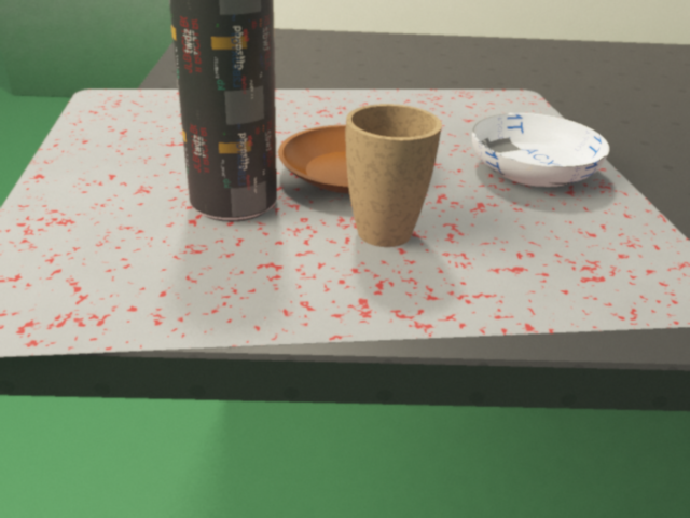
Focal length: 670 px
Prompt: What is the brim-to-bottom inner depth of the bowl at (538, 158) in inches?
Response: 0.7

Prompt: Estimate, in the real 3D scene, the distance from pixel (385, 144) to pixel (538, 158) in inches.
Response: 7.2

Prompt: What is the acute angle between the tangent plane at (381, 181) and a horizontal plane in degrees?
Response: 84

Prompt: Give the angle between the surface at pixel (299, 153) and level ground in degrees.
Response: 37

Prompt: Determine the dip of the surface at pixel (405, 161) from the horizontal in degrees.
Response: 87

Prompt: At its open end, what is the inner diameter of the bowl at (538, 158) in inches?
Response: 3.5

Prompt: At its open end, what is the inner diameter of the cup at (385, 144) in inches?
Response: 1.8

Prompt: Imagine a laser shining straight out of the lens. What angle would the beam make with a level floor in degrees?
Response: 33

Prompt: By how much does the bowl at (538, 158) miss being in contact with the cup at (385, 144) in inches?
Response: 3.0

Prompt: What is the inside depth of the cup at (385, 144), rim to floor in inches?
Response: 2.4

